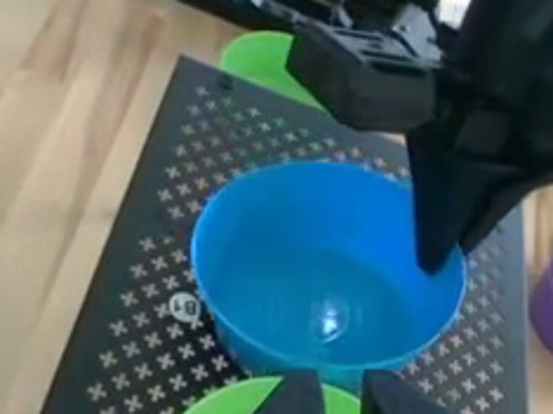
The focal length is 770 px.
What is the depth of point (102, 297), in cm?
34.4
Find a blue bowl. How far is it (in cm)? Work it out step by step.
Location: (323, 299)
Endpoints: (190, 251), (462, 295)
Size in the image = √((462 − 190)² + (295 − 251)²) = 276 px
Real size ≈ 12.2 cm
Distance from the camera = focal length × real size / size in the image = 770 × 12.2 / 276 = 34.0 cm
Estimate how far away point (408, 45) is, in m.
0.292
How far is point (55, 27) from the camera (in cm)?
62.8
